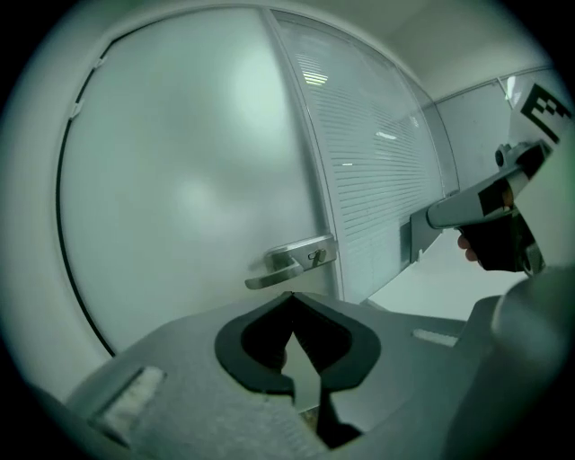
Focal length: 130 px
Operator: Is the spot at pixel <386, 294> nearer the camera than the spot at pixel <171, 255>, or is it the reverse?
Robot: spot at pixel <171, 255>
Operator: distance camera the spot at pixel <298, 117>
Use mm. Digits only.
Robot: 320
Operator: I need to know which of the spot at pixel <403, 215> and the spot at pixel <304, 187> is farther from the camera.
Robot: spot at pixel <403, 215>
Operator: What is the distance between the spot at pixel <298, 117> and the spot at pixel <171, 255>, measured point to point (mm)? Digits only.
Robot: 477
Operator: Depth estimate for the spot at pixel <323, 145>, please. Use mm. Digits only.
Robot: 322
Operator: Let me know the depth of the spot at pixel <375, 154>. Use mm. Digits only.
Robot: 428
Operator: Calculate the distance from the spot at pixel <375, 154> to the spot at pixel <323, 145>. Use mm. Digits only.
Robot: 266
